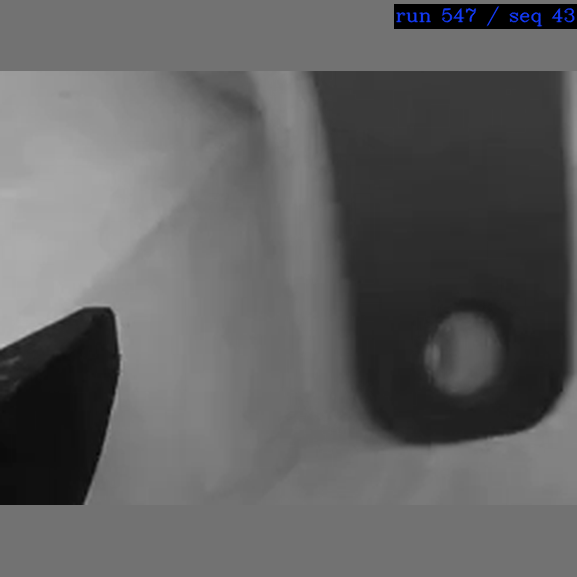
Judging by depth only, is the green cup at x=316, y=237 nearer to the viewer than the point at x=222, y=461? Yes.
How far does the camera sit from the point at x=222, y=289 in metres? Approximately 0.139 meters.
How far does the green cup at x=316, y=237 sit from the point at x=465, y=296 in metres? Approximately 0.019 meters.
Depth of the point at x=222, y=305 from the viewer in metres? Approximately 0.139 meters.
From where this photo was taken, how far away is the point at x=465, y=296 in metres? Approximately 0.092 meters.
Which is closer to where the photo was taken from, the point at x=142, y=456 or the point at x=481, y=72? The point at x=481, y=72.
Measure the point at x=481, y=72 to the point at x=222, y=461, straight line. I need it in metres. Approximately 0.075 meters.
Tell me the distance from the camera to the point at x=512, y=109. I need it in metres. Approximately 0.094 meters.
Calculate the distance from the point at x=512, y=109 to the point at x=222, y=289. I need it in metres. Approximately 0.065 meters.
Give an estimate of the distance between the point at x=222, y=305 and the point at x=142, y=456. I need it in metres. Approximately 0.029 meters.
